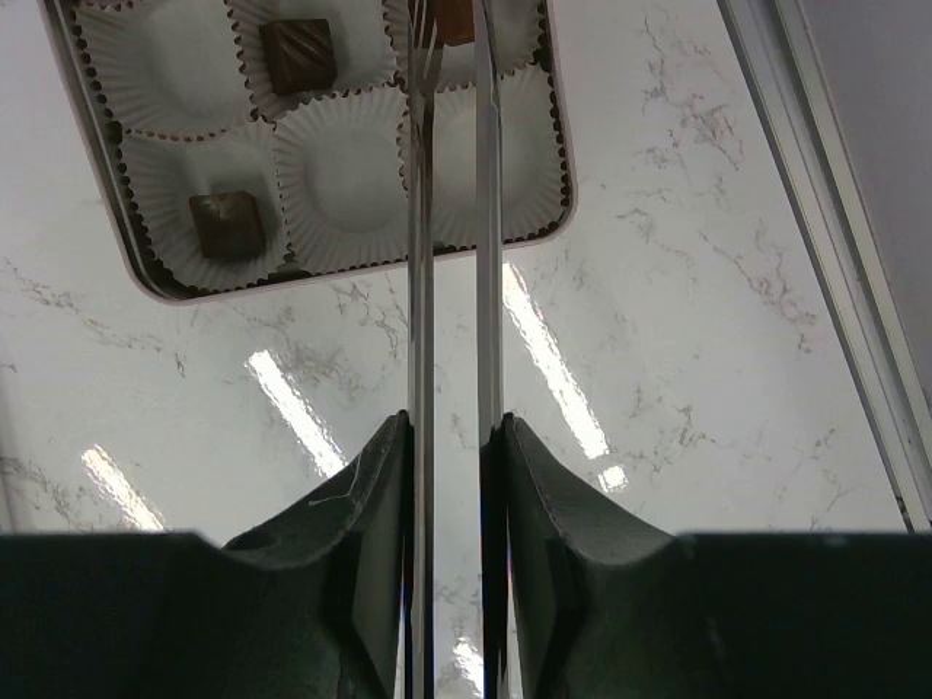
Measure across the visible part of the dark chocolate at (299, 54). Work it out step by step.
Actual span: about 2.6 cm
Endpoints: (267, 60), (332, 50)
Span in the image = sqrt((332 - 267)^2 + (60 - 50)^2) = 66 px
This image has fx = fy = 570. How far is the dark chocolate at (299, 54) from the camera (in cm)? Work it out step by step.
Distance = focal length * actual span / span in the image = 570 * 2.6 / 66 = 22.5 cm
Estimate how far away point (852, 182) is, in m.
0.280
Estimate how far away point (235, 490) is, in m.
0.312
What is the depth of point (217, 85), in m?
0.253
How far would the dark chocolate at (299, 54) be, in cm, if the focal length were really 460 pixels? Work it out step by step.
Distance = focal length * actual span / span in the image = 460 * 2.6 / 66 = 18.1 cm
